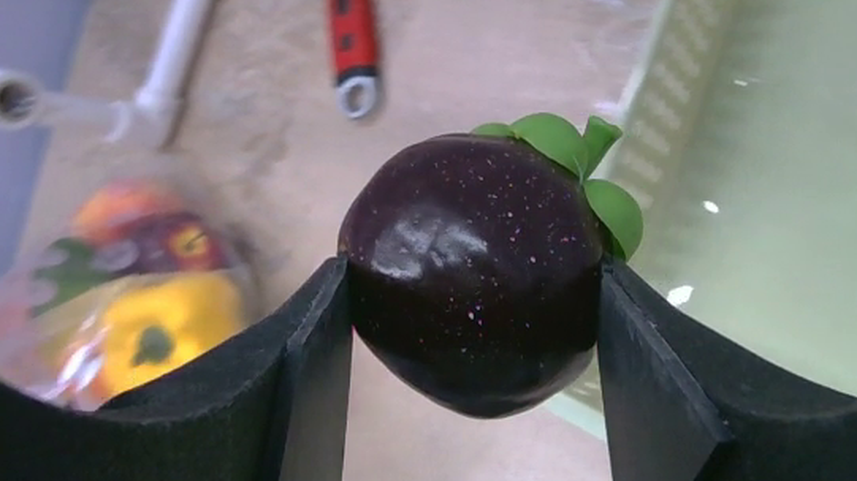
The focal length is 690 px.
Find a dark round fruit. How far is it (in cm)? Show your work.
Position in the image: (468, 231)
Edge pixels: (457, 410), (480, 136)
Span in the image = sqrt((480 - 457)**2 + (410 - 136)**2) = 275 px
Real span ~ 5.5 cm
Depth = focal length * real span / span in the image = 690 * 5.5 / 275 = 13.8 cm
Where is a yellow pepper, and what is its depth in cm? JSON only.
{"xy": [175, 318], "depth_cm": 37.2}
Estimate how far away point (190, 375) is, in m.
0.079
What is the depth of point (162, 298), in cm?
37.6
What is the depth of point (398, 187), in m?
0.135
